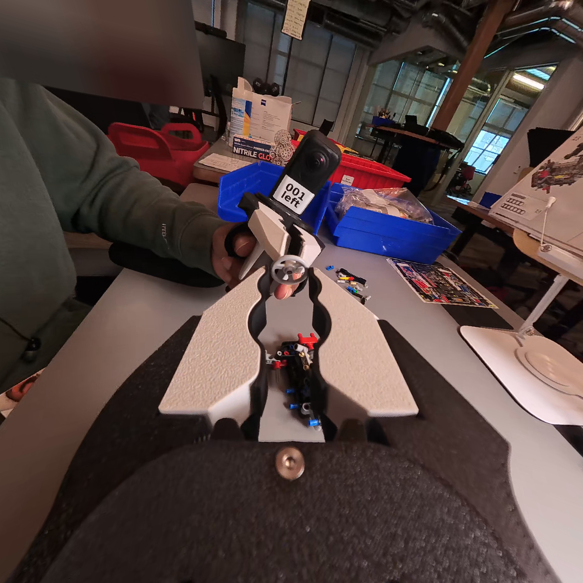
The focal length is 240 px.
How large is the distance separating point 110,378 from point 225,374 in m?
0.222

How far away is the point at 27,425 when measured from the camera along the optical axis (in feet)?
0.608

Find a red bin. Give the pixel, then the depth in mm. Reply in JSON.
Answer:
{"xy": [363, 170], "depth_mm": 827}

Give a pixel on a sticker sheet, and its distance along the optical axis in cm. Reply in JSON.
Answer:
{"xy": [438, 287], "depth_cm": 55.2}

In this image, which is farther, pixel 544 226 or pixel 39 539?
pixel 544 226

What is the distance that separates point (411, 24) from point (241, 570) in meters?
7.079

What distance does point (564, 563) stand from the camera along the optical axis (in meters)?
0.196

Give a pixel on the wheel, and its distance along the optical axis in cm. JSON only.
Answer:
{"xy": [288, 270], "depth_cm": 13.9}

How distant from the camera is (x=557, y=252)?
33.5cm

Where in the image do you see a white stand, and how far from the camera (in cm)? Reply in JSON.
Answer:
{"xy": [536, 366], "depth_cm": 38.1}

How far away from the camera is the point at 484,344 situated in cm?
40.8

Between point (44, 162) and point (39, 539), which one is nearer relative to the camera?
point (39, 539)

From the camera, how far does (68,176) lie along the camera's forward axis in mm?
302

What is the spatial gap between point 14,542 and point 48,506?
0.017m

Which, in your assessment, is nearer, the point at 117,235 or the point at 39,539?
the point at 39,539

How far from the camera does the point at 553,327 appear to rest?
1520 mm

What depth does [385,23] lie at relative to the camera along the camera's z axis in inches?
180.10

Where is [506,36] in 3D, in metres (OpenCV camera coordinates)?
(3.059, -3.640, 3.488)

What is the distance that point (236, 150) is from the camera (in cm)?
100.2

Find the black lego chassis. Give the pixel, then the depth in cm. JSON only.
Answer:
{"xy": [299, 363], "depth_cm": 26.7}

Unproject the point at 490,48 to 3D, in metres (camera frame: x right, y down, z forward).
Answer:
(3.249, -3.969, 3.999)

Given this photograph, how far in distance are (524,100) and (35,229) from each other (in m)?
7.291

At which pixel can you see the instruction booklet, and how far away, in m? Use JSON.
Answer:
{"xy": [549, 189], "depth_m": 0.389}
